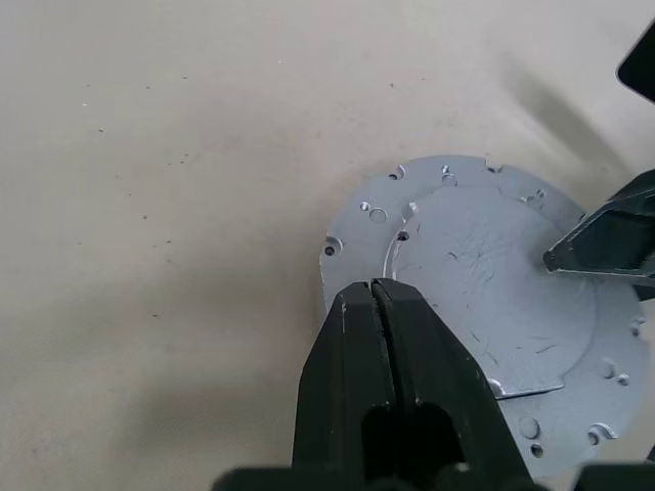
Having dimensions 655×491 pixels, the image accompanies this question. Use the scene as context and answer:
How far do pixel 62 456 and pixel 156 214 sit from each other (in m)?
0.072

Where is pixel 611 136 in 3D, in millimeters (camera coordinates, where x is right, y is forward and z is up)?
(148, 207, 58)

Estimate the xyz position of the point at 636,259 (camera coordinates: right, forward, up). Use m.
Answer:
(0.096, 0.124, -0.004)

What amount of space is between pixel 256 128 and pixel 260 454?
114 millimetres

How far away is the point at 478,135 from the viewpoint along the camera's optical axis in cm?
18.5

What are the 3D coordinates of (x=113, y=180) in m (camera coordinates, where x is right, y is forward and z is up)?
(-0.072, 0.134, 0.023)

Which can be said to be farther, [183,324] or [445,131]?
[445,131]

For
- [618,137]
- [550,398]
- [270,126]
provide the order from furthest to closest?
[618,137]
[270,126]
[550,398]

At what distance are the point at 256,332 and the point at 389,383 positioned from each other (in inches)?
2.71

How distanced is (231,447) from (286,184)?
0.089 meters

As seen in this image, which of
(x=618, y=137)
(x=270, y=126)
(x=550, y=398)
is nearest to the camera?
(x=550, y=398)

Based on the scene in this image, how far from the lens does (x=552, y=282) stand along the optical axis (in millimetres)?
123

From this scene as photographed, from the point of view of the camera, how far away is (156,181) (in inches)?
5.43

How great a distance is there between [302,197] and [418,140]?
2.47 inches

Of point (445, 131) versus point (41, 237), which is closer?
point (41, 237)

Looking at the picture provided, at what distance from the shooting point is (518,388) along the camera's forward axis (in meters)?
0.107

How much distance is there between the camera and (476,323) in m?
0.113

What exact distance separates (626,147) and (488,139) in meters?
0.084

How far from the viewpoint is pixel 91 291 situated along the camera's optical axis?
118 mm

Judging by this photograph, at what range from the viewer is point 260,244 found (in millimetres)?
138

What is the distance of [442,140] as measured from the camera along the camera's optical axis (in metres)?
0.180

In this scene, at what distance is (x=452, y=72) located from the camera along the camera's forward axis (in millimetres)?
199
